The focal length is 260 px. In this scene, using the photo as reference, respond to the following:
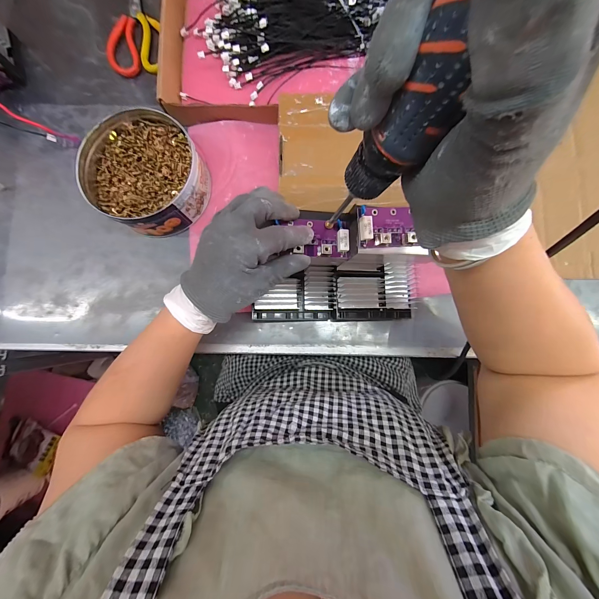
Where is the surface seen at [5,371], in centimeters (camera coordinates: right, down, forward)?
(-44.3, 10.9, 39.1)

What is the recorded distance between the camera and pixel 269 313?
1.102ft

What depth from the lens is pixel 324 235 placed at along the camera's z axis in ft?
0.894

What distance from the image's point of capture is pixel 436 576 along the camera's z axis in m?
0.140

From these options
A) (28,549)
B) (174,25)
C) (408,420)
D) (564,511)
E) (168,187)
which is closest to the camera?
(564,511)

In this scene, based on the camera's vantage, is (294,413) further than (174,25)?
No

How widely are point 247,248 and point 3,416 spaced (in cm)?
100.4

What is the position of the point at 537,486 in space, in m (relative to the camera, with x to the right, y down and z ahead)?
(0.151, 0.118, 0.164)

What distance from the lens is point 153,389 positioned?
11.14 inches

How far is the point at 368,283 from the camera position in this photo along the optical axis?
34.0 centimetres

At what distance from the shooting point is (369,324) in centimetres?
36.1

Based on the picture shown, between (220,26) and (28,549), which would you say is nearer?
(28,549)

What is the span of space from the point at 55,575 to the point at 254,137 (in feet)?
1.522

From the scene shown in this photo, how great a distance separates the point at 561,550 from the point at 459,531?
0.157 feet

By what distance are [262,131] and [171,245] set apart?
0.698 feet

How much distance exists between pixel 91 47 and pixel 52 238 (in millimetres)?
309

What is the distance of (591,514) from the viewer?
0.474 ft

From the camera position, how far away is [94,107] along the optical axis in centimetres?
39.9

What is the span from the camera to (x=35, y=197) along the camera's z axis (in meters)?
0.389

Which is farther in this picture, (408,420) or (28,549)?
(408,420)

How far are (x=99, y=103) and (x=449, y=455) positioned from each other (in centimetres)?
64.0

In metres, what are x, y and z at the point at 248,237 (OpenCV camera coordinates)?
(-0.043, -0.053, 0.221)

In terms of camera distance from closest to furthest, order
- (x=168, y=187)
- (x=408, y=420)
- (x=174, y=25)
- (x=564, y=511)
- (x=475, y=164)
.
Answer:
1. (x=475, y=164)
2. (x=564, y=511)
3. (x=408, y=420)
4. (x=168, y=187)
5. (x=174, y=25)
